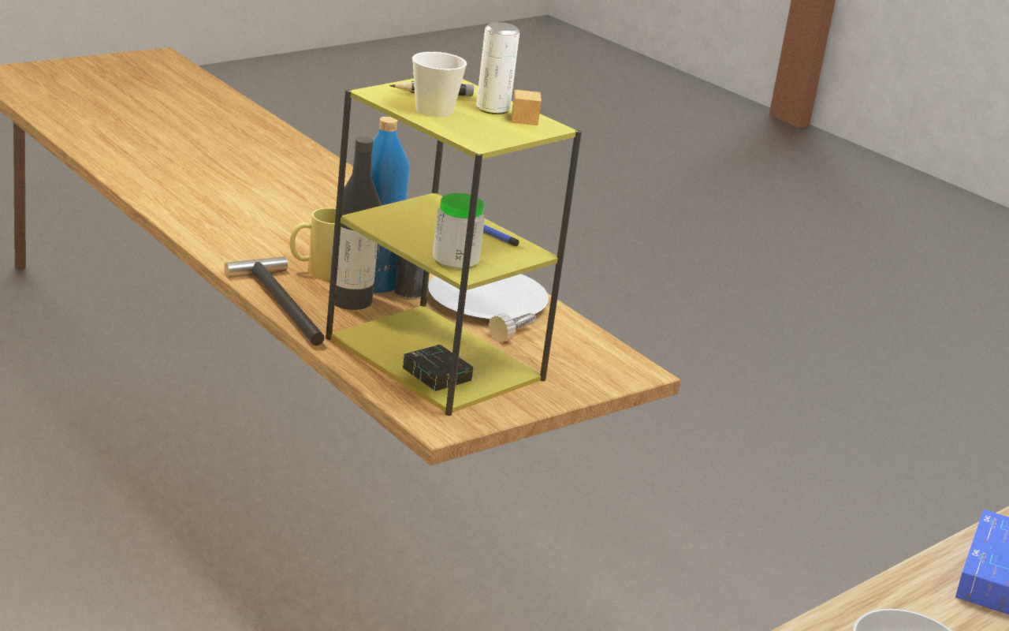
Prompt: Say the depth of the spot at <740, 13>. (Unit: metres)
Response: Estimated at 6.24 m.

Prompt: the depth at the bottle near <352, 243>? (Unit: metres)
Response: Estimated at 2.92 m.

Prompt: What's the depth to the bolt near <508, 325>? (Unit: metres)
Response: Somewhere near 2.91 m.

Prompt: Give an estimate of the distance between the plate near <494, 296> and the spot at <740, 13>. (Unit: metres)
Response: I'd say 3.45 m.

Prompt: Tell me how far into the scene the plate near <494, 296> sits, measured from the camera. (Unit: metres)
Response: The depth is 3.08 m.

Prompt: How far off is the box near <436, 367> from whoever took this picture? (Unit: metres)
Response: Depth: 2.75 m.

Prompt: Looking at this photo, is the spot at <824, 463> farther from the camera than the spot at <386, 264>?
Response: yes

